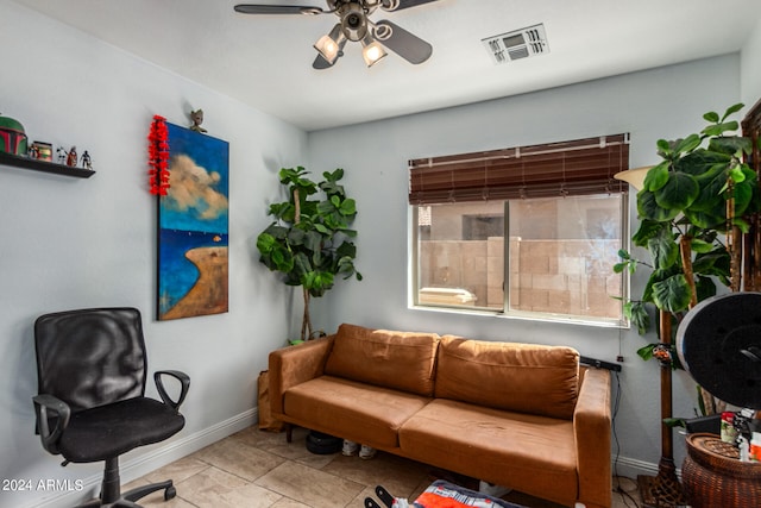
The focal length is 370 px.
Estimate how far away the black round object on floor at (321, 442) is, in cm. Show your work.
Endpoints: (305, 439), (341, 449)
True span ≈ 26.7 cm
Apparent span = sqrt((341 - 305)^2 + (449 - 439)^2) = 37 px
Depth = focal length * true span / apparent span = 370 * 26.7 / 37 = 267.0 cm
